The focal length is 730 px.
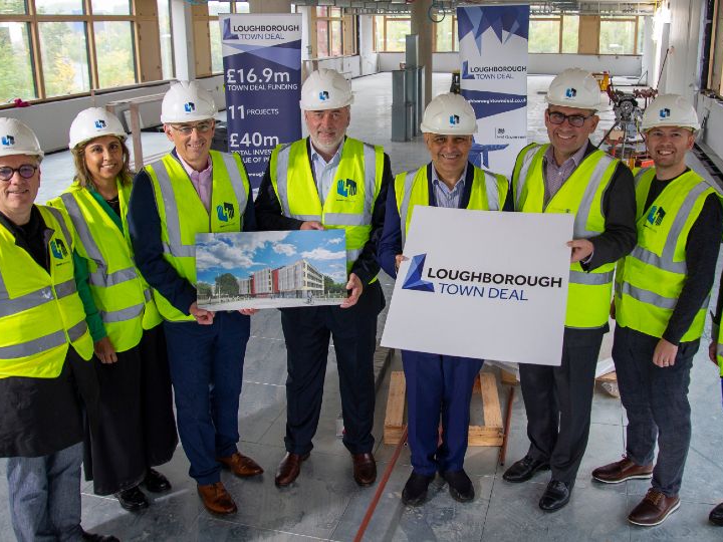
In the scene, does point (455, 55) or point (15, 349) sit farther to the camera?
point (455, 55)

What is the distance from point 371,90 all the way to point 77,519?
77.1 feet

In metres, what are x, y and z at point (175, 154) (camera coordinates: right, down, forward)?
(-0.79, -0.49, 3.12)

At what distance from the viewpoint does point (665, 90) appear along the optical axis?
67.0 feet

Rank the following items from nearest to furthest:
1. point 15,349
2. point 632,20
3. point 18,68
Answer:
point 15,349, point 18,68, point 632,20

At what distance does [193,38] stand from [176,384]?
685 inches

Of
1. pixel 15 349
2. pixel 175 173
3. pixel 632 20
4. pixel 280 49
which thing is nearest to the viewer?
pixel 15 349

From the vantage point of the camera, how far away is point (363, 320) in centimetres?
332

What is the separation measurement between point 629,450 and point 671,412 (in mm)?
509

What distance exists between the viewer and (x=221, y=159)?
10.4 feet

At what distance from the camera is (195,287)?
307 cm

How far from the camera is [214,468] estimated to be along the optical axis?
3335mm

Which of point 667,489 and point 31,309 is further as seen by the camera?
point 667,489

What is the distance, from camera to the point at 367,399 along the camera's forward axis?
3.49m

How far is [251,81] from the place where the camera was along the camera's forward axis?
263 inches

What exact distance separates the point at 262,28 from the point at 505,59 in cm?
267

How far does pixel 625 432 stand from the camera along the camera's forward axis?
3.92 metres

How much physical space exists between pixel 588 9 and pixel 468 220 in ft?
99.6

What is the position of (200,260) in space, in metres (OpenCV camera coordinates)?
(-0.65, -0.04, 2.99)

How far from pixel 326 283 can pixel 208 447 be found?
0.95 meters

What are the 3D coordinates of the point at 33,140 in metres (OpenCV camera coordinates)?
(-1.15, -0.46, 2.62)

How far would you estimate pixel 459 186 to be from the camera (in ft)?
10.0

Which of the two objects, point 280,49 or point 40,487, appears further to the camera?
point 280,49
